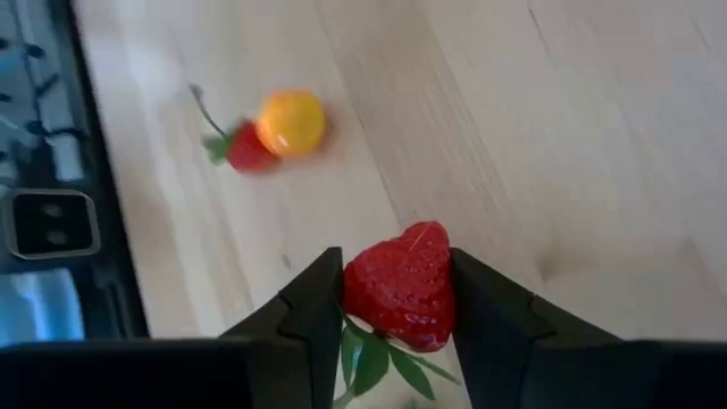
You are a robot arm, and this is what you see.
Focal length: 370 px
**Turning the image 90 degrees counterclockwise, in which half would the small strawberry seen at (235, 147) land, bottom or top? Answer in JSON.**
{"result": "bottom"}

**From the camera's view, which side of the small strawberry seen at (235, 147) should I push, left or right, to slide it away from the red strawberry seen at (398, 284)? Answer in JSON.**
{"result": "right"}

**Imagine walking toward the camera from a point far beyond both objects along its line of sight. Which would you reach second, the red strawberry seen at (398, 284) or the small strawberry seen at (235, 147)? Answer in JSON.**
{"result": "the red strawberry"}

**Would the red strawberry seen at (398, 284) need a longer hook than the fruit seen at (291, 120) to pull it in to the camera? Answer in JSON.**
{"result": "no"}

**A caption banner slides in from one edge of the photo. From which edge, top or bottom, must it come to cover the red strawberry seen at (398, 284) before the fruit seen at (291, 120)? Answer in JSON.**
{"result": "bottom"}

